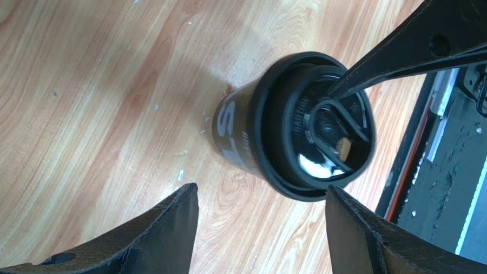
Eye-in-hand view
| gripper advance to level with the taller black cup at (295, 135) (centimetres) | 4.5 |
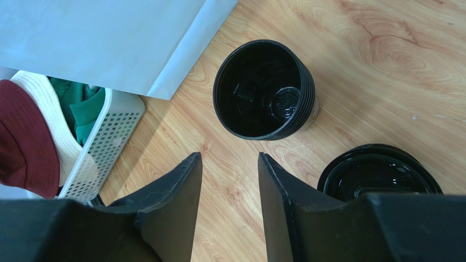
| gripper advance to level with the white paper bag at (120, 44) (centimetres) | 19.1 |
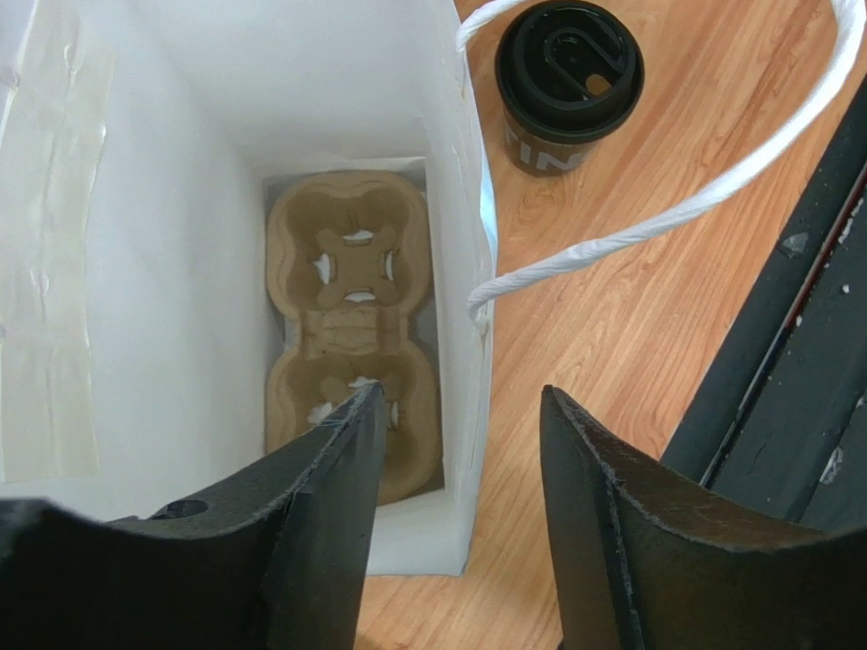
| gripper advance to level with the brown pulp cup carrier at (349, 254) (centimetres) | 23.4 |
